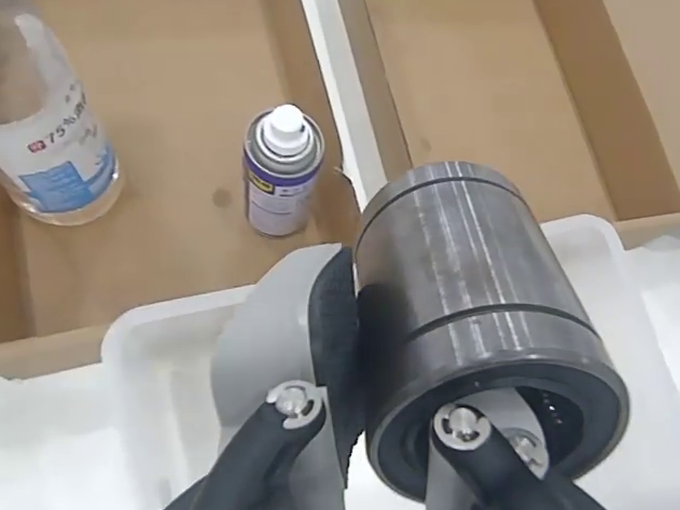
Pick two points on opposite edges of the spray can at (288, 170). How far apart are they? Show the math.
Actual size ≈ 4.3 cm
Edge pixels: (244, 170), (320, 170)
Size in the image = 320 - 244 = 76 px
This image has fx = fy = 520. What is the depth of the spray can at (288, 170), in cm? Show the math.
Depth = focal length × actual size / size in the image = 520 × 4.3 / 76 = 29.4 cm
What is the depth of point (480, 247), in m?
0.116
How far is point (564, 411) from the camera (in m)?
0.110
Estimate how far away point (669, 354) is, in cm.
42.6
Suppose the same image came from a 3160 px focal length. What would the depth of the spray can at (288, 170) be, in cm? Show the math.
Depth = focal length × actual size / size in the image = 3160 × 4.3 / 76 = 178.8 cm
